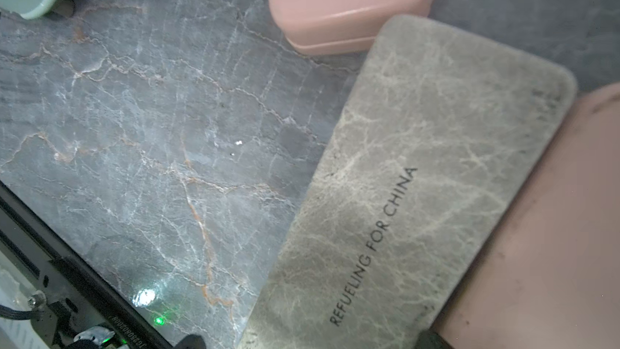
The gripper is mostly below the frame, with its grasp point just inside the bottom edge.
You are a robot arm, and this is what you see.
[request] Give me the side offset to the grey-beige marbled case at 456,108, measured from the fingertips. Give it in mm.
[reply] Right: 49 mm.
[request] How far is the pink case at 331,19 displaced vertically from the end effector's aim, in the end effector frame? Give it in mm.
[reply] Up: 106 mm.
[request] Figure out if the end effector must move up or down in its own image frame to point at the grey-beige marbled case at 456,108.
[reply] Up.
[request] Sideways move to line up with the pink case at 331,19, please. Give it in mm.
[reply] Right: 7 mm.
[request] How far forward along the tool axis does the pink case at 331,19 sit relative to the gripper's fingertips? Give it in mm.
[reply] Approximately 56 mm.
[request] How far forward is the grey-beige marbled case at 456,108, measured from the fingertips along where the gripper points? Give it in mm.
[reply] Approximately 26 mm.
